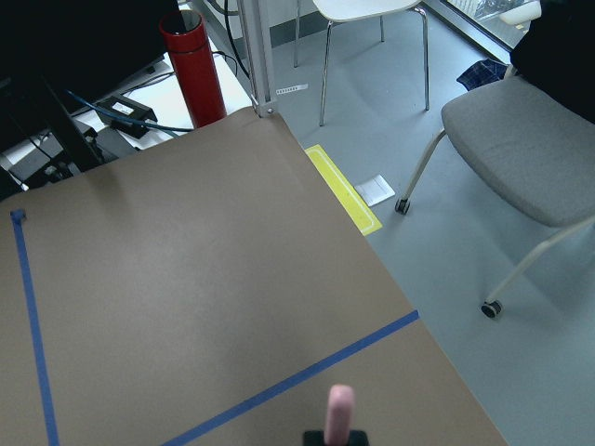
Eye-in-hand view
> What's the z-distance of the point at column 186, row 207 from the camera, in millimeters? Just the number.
581
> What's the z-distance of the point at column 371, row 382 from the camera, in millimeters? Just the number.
446
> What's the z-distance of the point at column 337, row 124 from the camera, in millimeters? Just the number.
1830
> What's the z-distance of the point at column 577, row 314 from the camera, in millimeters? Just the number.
1342
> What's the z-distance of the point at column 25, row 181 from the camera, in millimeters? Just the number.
678
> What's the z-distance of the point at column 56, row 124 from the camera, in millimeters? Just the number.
563
